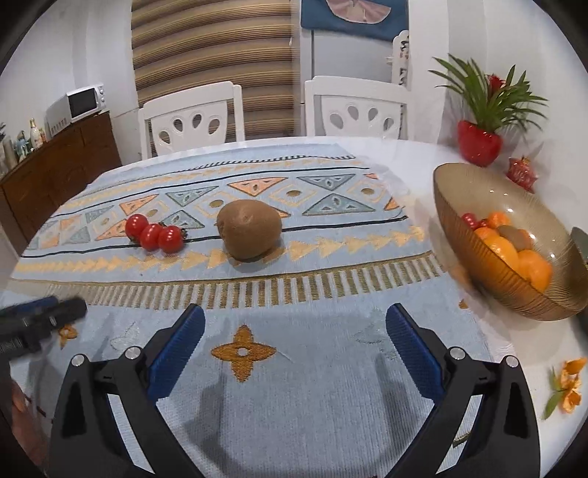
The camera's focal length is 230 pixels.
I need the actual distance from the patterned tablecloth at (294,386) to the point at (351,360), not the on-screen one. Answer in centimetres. Roughly 4.2 centimetres in a straight line.
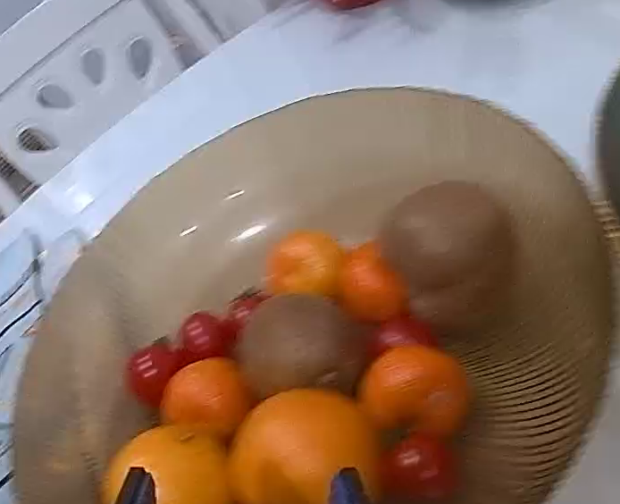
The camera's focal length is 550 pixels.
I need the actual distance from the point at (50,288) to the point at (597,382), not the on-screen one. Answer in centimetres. Roughly 37.8 centimetres in a straight line.
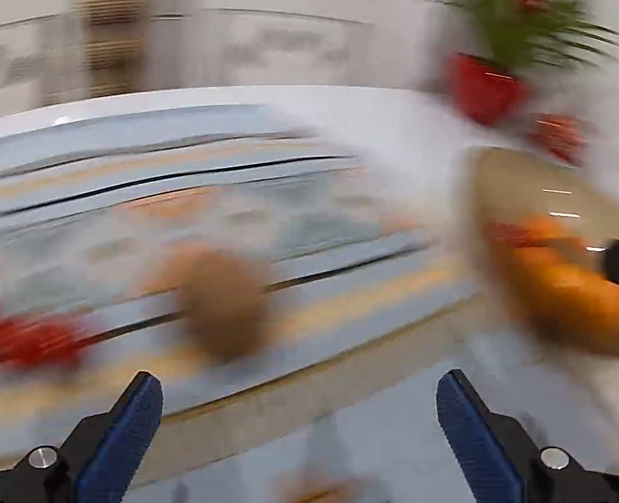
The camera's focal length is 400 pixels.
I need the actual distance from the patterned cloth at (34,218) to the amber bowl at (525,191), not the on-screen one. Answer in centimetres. Roughly 47.0 centimetres in a straight line.
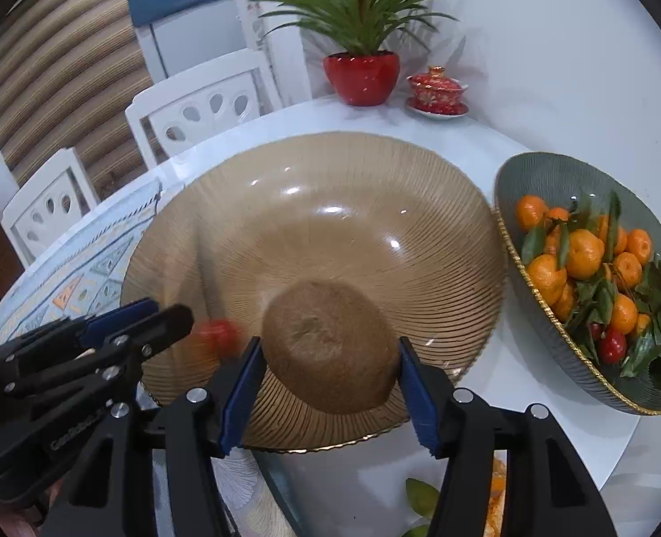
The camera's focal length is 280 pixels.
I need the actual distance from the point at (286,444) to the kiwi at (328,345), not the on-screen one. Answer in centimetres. Roughly 5.9 centimetres in a straight line.
